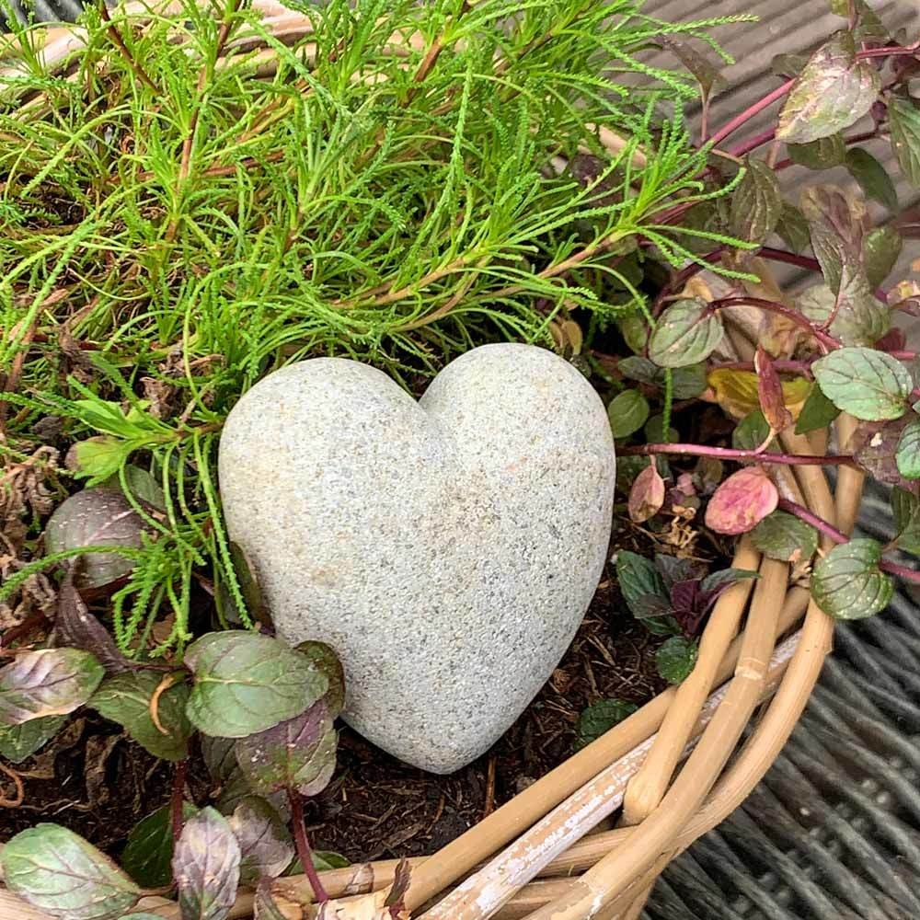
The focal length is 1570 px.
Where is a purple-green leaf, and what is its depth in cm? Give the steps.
Pixel: (247, 684)
Edges: (194, 685), (328, 682)
Size in pixels = √((328 − 194)² + (685 − 682)²) = 134 px
Physical size ≈ 3.1 cm
Depth = focal length × physical size ÷ size in pixels = 1570 × 3.1 ÷ 134 = 36.3 cm
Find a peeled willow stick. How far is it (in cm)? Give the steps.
Pixel: (689, 695)
Edges: (631, 822), (755, 549)
Size in pixels = √((755 − 631)² + (822 − 549)²) = 300 px
Physical size ≈ 7.9 cm
Depth = focal length × physical size ÷ size in pixels = 1570 × 7.9 ÷ 300 = 41.3 cm
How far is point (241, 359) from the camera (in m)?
0.425
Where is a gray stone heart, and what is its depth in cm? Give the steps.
Pixel: (426, 532)
Edges: (352, 362), (507, 727)
Size in pixels = √((507 − 352)² + (727 − 362)²) = 397 px
Physical size ≈ 10.3 cm
Depth = focal length × physical size ÷ size in pixels = 1570 × 10.3 ÷ 397 = 40.7 cm
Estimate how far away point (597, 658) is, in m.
0.470
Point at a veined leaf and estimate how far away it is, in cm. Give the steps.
Pixel: (829, 93)
Edges: (788, 142), (856, 49)
Size in pixels = √((856 − 788)² + (142 − 49)²) = 115 px
Physical size ≈ 3.0 cm
Depth = focal length × physical size ÷ size in pixels = 1570 × 3.0 ÷ 115 = 41.0 cm
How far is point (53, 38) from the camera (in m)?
0.495
